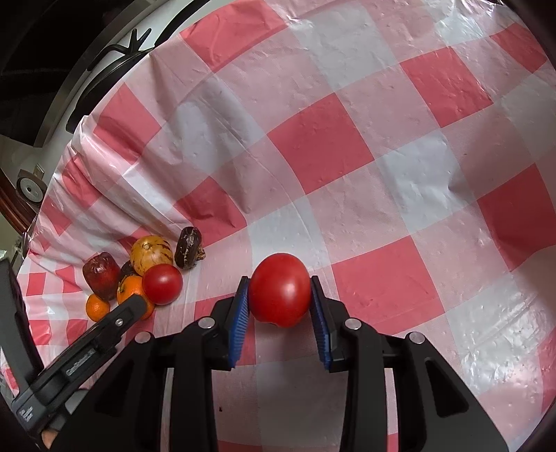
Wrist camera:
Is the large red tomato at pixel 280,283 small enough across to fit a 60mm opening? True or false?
True.
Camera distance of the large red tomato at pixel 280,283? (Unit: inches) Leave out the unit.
4.0
